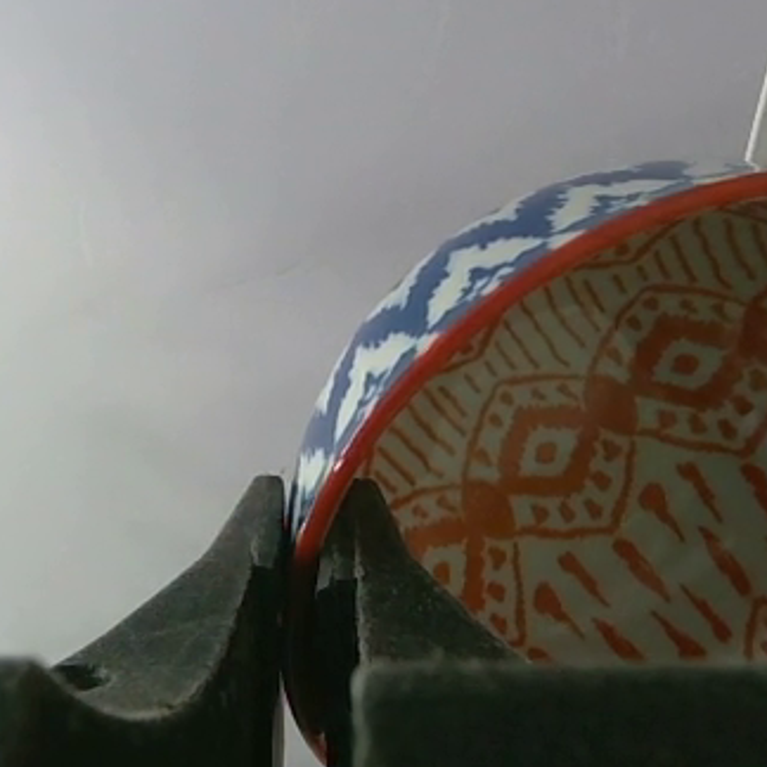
- Compared with the jaws, is the bowl at pixel <602, 405> on the left or the right?
- right
